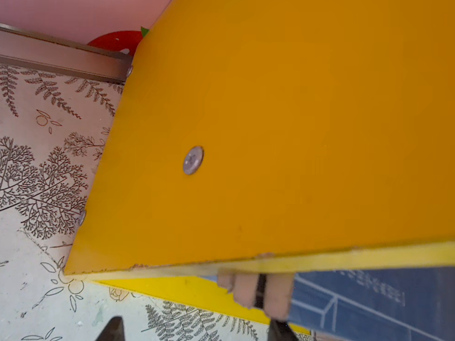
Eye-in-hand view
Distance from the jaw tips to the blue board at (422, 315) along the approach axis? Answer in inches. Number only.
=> 0.9
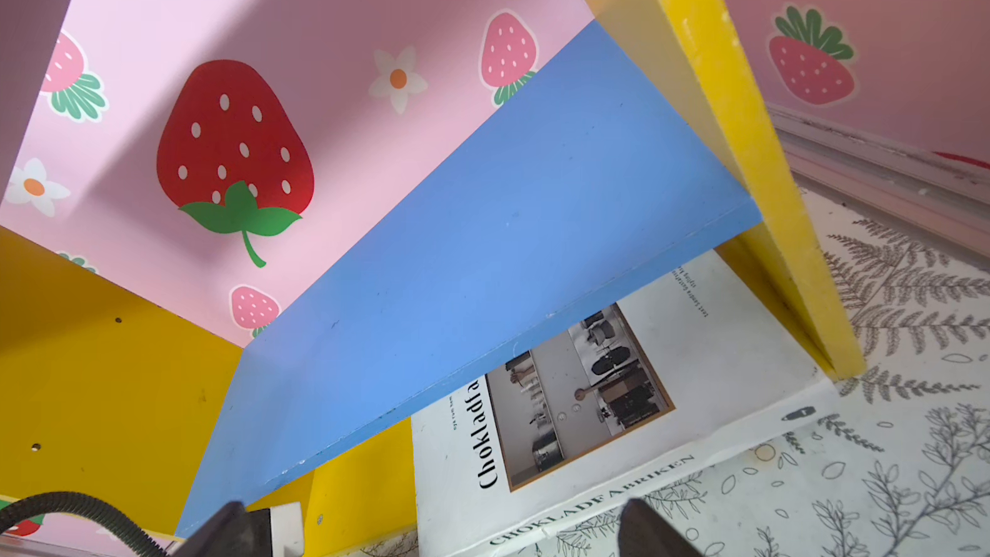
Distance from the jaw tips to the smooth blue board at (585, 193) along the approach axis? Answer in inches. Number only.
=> 6.0
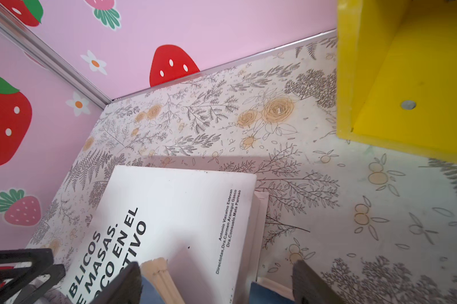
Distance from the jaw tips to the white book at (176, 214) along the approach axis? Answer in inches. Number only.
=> 3.4
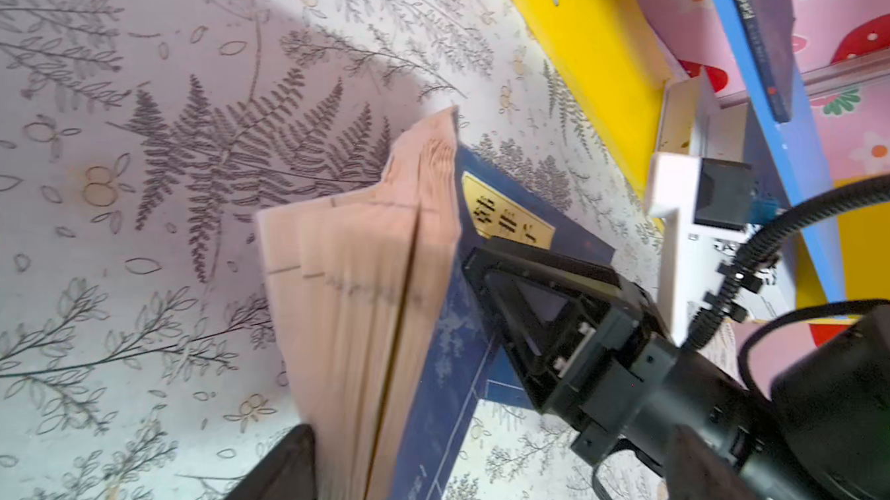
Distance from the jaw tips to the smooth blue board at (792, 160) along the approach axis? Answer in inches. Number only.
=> 11.8
